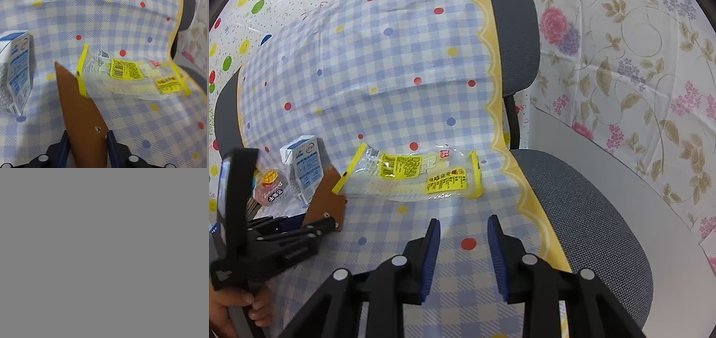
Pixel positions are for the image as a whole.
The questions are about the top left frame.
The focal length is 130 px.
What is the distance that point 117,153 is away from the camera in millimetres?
80

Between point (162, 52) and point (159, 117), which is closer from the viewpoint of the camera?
point (159, 117)

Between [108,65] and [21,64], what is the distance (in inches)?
5.22

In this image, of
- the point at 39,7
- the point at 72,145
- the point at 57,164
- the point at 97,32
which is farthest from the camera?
the point at 97,32

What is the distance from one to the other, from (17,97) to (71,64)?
11.6cm

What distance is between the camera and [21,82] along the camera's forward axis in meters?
0.150

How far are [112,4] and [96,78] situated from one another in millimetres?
133

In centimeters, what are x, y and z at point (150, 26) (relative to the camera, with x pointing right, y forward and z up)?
(10.3, 24.2, 12.6)

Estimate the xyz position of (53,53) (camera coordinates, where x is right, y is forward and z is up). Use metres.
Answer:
(-0.083, 0.202, 0.054)

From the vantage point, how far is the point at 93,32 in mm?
211

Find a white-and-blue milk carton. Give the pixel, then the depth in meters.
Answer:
(11,72), 0.118 meters

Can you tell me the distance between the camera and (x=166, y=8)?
8.67 inches

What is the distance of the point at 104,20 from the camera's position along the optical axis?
20.3cm

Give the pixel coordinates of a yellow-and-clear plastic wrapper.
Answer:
(130, 75)

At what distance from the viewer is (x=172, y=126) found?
0.157 metres

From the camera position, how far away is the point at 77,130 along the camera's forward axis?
0.104 m

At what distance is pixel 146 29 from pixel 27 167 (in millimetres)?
290

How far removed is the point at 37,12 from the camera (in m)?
0.145

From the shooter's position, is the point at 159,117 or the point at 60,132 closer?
the point at 60,132
